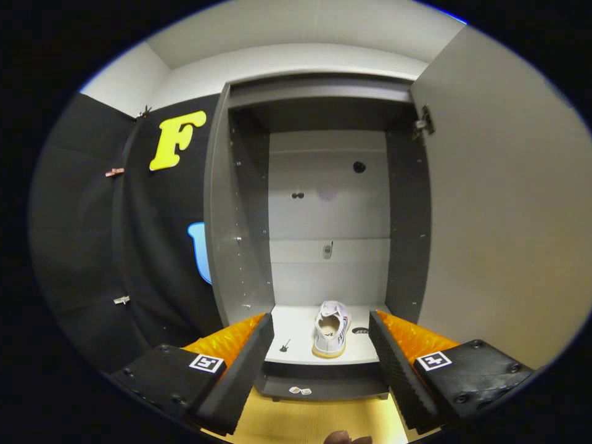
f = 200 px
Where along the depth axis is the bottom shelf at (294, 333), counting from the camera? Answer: 40.7 centimetres.
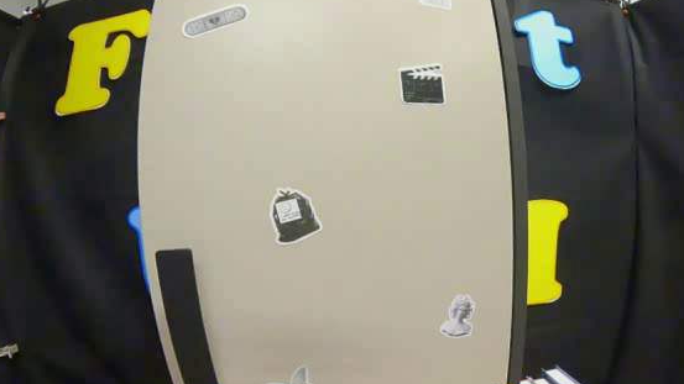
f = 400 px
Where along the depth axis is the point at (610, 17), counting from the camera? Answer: 80.8 centimetres.
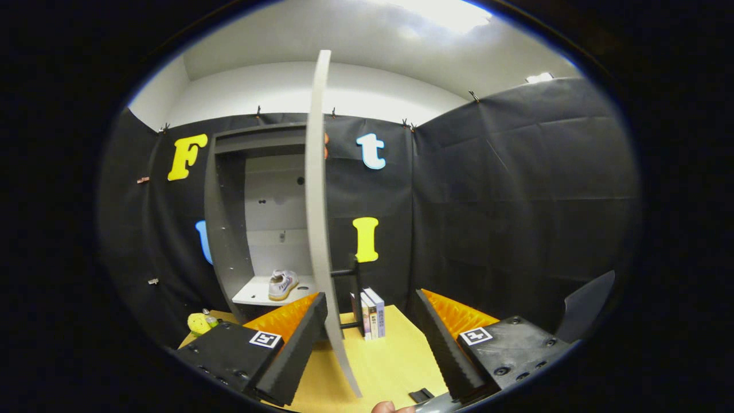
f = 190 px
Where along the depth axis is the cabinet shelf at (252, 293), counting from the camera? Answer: 51.7 centimetres.
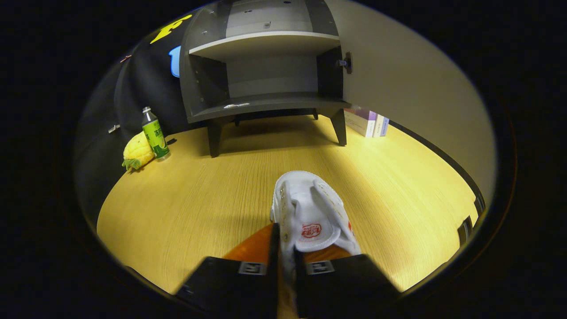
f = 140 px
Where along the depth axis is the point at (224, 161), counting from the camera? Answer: 34.9 centimetres.
